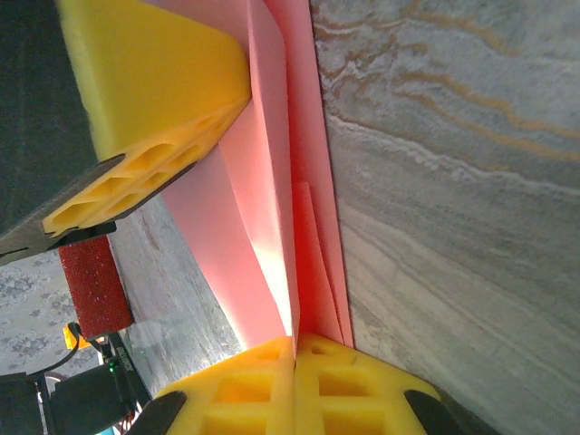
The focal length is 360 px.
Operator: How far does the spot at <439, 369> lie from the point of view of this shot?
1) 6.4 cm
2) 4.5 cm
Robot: 1)
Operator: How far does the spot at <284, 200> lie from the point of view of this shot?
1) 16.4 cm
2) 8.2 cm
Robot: 2)
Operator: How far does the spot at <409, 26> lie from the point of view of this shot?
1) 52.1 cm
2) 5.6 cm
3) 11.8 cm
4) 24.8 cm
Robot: 2)
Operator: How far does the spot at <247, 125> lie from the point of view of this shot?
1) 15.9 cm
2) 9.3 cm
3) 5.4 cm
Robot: 2)
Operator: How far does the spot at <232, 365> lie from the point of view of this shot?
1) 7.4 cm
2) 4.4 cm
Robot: 1)
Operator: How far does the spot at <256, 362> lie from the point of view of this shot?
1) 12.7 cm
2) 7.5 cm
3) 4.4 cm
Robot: 2)
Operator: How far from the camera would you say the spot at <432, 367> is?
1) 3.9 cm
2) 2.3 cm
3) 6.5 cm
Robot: 3)
